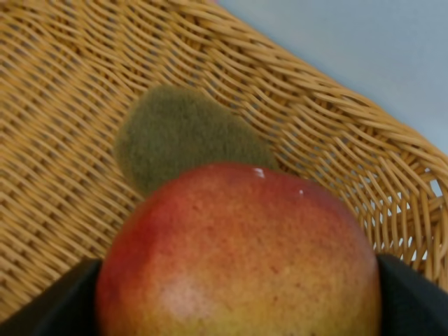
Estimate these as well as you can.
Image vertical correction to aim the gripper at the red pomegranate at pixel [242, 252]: up
